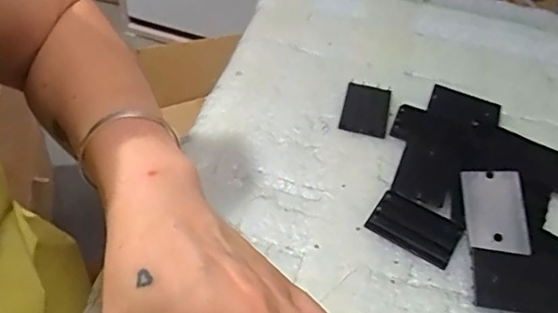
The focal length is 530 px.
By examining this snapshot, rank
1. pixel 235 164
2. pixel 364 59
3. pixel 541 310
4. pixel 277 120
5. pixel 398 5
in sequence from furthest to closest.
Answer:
pixel 398 5 > pixel 364 59 > pixel 277 120 > pixel 235 164 > pixel 541 310

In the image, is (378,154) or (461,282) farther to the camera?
(378,154)

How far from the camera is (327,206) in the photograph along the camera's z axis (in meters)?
0.349

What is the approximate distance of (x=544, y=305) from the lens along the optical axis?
11.92 inches

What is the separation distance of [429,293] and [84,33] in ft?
0.874

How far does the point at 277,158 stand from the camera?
0.370 metres

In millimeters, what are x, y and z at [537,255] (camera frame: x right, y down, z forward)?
(157, 60, 321)

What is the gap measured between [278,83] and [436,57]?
149mm

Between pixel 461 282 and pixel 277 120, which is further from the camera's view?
pixel 277 120

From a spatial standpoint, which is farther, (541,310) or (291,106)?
(291,106)

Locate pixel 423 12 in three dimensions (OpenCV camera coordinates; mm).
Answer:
(141, -141, 517)

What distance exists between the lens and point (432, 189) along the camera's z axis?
1.157ft

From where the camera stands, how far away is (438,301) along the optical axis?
0.309 metres

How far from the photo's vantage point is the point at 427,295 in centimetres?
31.1

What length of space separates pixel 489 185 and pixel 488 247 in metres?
0.041

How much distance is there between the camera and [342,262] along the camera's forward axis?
319 millimetres

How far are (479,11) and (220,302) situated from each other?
413 millimetres

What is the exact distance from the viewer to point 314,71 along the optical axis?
44.4 centimetres

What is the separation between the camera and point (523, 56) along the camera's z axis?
1.571 feet

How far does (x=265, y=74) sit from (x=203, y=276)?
0.237 metres

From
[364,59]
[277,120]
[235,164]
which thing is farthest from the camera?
[364,59]

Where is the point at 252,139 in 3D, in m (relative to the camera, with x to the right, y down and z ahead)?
(-0.018, -0.012, 0.377)

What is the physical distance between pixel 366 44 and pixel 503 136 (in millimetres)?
155
